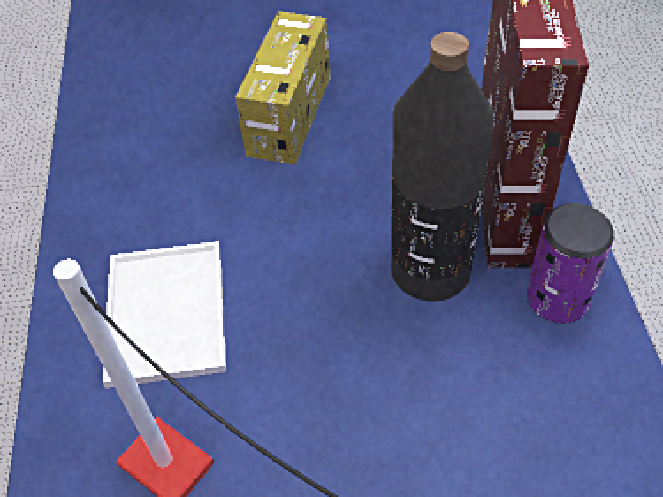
Between the box @ (529,94) and the tray @ (168,310), the one that lies farther from the camera is the tray.
In terms of distance to the camera, between the can @ (570,262) and point (467,282) the larger belongs to point (467,282).
Point (23,266) appears at a camera distance of 1.712 m.
Measured from the camera, point (193,354) is 0.835 m away.
From point (324,78) to the can @ (570,262) it is 0.446 m.
